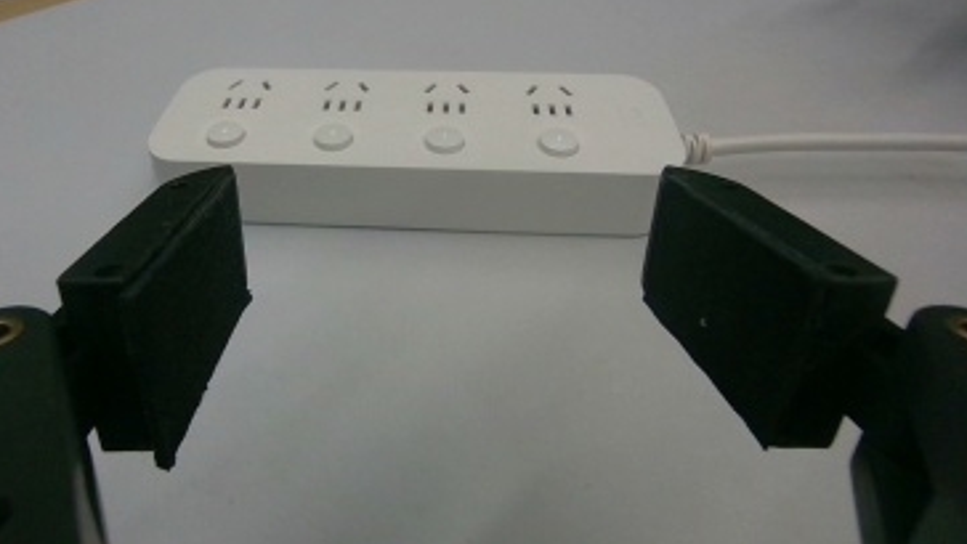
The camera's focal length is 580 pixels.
Estimate the actual length of the power strip. (in cm) Just the number.
19.7
depth of the power strip
(in cm) Just the number.
21.2
